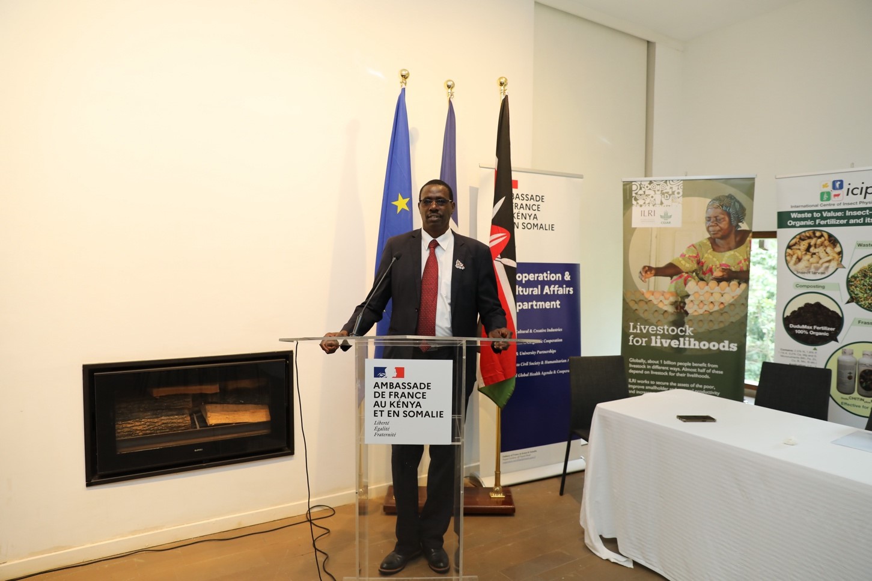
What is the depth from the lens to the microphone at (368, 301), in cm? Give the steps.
Edge pixels: (394, 256), (342, 350)
True span across the view ≈ 43.2 cm
Span in the image = √((394 - 342)² + (350 - 256)²) = 107 px
Focal length ≈ 540 px
Distance from the camera = focal length · true span / span in the image = 540 · 43.2 / 107 = 218.0 cm
